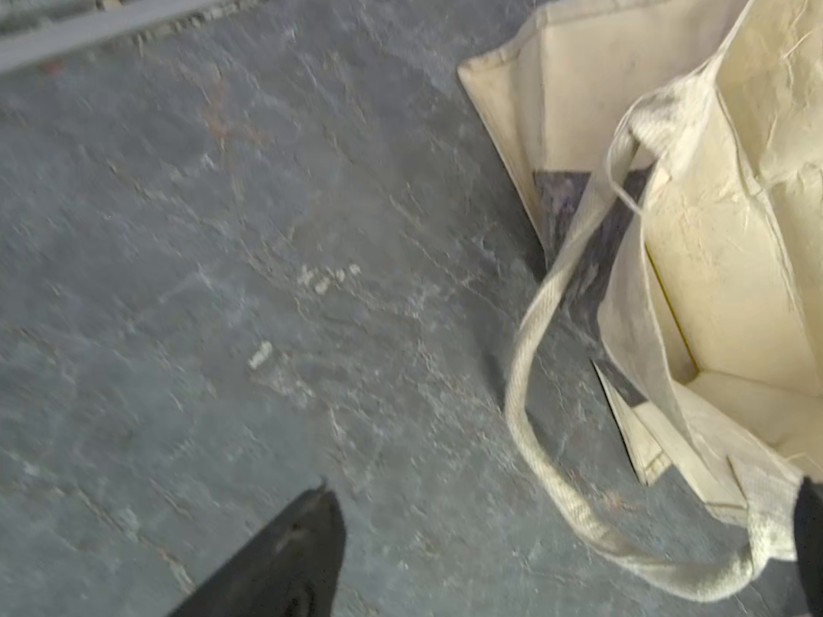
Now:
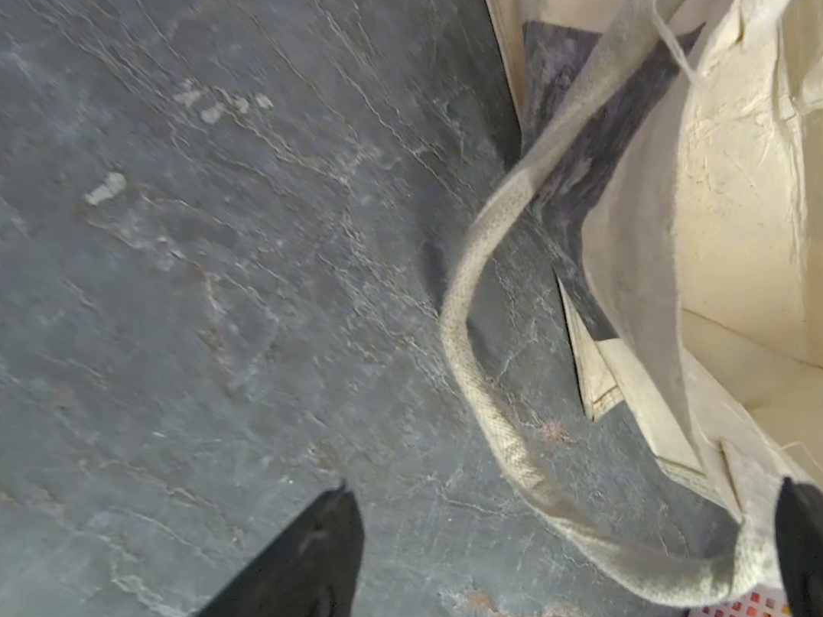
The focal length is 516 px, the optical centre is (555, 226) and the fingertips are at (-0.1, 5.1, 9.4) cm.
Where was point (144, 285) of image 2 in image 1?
[290, 420]
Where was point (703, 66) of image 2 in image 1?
[649, 201]
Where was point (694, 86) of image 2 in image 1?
[643, 217]
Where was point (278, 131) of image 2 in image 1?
[366, 289]
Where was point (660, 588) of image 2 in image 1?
[707, 584]
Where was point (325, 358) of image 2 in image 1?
[419, 459]
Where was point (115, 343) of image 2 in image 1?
[275, 467]
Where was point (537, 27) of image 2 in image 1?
[542, 175]
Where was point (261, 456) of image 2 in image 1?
[382, 546]
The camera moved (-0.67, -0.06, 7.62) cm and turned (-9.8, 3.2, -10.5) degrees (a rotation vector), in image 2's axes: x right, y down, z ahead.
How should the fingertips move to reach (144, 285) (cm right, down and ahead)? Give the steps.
In image 1: (290, 420)
Lens distortion: small
With the camera's turn undone = (290, 420) rotated by (9.8, -3.2, 10.5) degrees = (241, 277)
Parallax in x = 241 - 144 = 97 px
Pixels from centre = 241 - 555 = -314 px
Depth = (focal length * move right - pixels from centre * move ahead) / parallax = (516 * (-0.67) - (-314) * 7.62) / 97 = (-345.72 - (-2392.68)) / 97 = 2046.96 / 97 = 21.1 cm
Right of the camera: about -16.9 cm
Down from the camera: about 2.2 cm
From the fingertips = (right, down, depth) - fingertips = (-16.9, 2.2, 21.1) - (-0.1, 5.1, 9.4) = (-16.8, -2.9, 11.7) cm
Between the fingers? no
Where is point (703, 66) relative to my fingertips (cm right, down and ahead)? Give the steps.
In image 1: (649, 201)
Lens distortion: small
With the camera's turn undone = (649, 201) rotated by (9.8, -3.2, 10.5) degrees = (632, 127)
Parallax in x = 632 - 703 = -71 px
Pixels from centre = 632 - 555 = 77 px
Depth = (focal length * move right - pixels from centre * move ahead) / parallax = (516 * (-0.67) - 77 * 7.62) / (-71) = (-345.72 - 586.74) / (-71) = -932.46 / (-71) = 13.1 cm
Right of the camera: about 3.7 cm
Down from the camera: about -3.8 cm
From the fingertips = (right, down, depth) - fingertips = (3.7, -3.8, 13.1) - (-0.1, 5.1, 9.4) = (3.8, -8.9, 3.7) cm
Between the fingers? no
